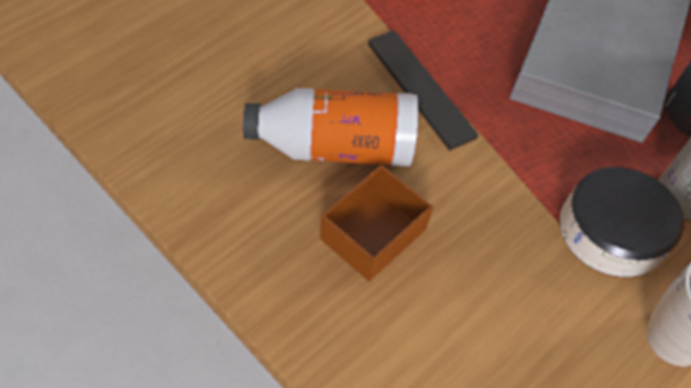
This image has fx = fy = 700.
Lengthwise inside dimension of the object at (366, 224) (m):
0.064
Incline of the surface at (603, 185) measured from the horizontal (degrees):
0
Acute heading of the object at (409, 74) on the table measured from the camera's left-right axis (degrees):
61
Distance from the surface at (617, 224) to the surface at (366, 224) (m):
0.189
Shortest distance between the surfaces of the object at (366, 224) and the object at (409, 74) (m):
0.074
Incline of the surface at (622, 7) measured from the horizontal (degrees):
0
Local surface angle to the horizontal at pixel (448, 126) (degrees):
1
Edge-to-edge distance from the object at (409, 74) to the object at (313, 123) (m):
0.021
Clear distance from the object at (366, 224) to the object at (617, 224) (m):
0.107
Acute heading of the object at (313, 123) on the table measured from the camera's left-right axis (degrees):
2
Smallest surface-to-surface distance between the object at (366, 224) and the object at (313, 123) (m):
0.012
